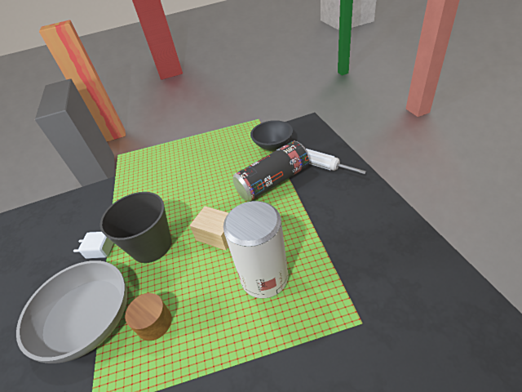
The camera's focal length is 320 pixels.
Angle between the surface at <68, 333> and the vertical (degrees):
90
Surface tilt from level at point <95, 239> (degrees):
0
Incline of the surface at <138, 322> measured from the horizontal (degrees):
0
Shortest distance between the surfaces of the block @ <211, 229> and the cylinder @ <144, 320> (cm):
11
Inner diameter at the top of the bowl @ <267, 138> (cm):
8
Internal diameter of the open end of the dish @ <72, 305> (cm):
13
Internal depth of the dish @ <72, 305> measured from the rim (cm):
3
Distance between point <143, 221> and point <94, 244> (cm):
8
